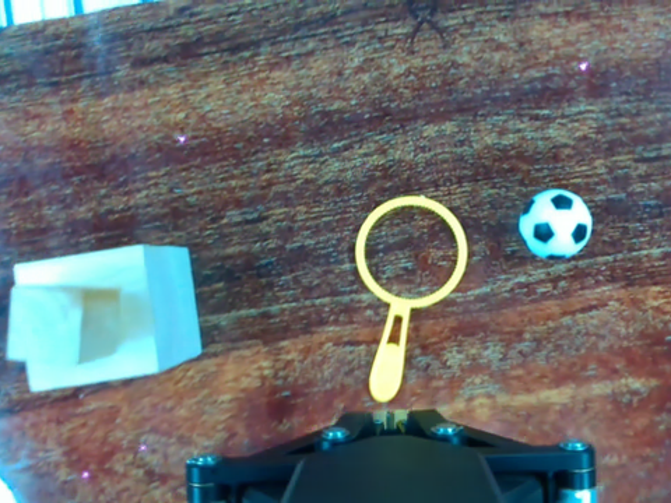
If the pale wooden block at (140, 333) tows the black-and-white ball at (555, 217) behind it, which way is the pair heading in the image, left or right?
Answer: left
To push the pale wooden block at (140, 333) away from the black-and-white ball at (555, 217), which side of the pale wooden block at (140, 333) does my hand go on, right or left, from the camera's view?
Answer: right
